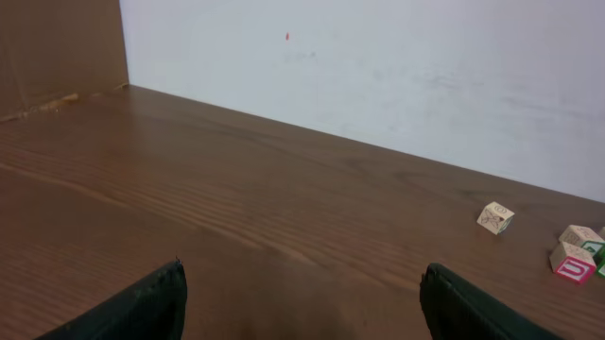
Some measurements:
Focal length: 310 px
What is the projected distance from the fingertips to the squared-up cube at (572, 263) along the approach direction? (in centimeters) Answer: 20.1
Side of the squared-up cube at (572, 263) with respect to the end effector: left or right? Answer: right
